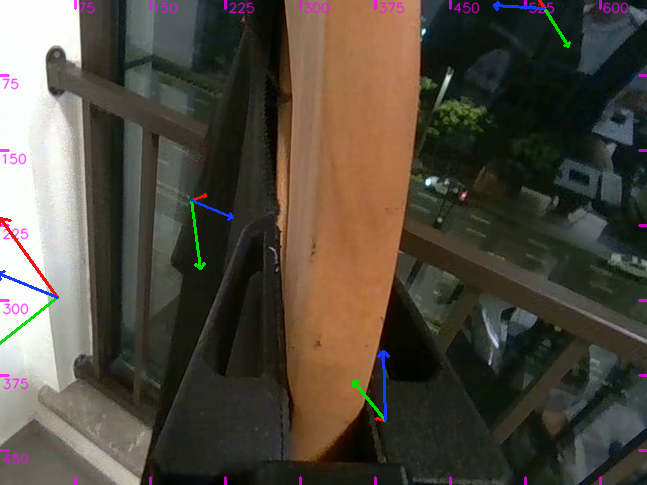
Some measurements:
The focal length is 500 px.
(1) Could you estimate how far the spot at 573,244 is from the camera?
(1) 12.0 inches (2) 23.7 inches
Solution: (2)
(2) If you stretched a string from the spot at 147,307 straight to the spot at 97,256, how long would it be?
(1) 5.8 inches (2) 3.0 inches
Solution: (1)
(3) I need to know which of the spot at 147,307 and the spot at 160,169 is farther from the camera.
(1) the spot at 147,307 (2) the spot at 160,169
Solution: (1)
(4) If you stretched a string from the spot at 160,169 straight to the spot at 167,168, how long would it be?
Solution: 0.6 inches
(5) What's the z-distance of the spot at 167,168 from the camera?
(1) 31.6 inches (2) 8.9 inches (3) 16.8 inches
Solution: (1)
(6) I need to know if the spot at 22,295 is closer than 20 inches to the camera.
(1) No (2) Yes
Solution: (1)
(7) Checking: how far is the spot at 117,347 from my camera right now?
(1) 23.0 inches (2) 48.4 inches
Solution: (2)
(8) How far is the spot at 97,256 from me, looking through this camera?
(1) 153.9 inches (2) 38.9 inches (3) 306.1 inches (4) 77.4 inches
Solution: (2)
